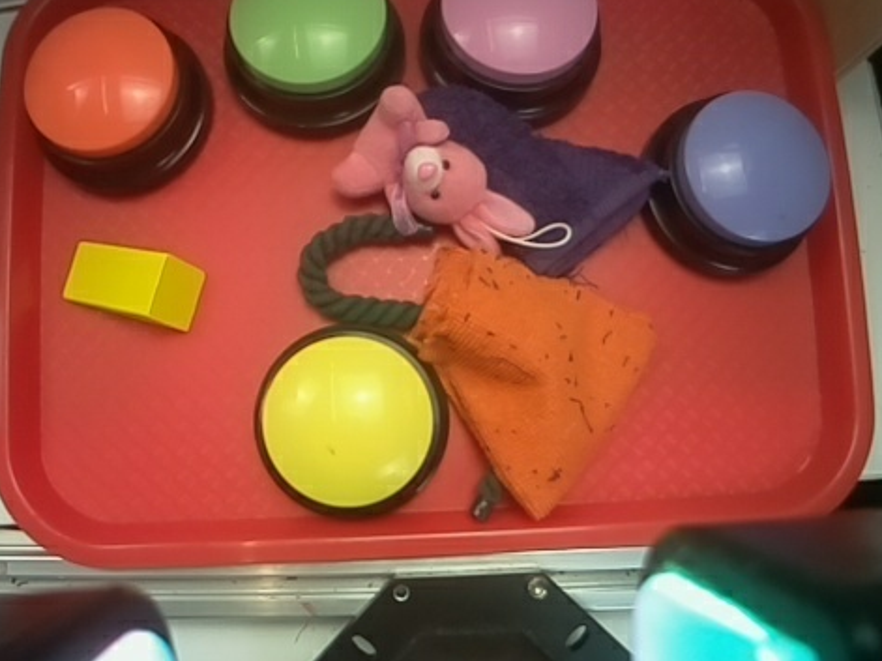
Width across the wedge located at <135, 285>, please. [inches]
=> Maybe 1.2in.
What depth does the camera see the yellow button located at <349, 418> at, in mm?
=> Depth: 254mm.
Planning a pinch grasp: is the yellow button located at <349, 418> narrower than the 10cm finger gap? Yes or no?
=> yes
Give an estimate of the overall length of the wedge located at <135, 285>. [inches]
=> About 2.5in, I think.
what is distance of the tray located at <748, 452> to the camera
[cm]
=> It's 29.5cm away.
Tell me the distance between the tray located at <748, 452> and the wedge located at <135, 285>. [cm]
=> 29.6cm
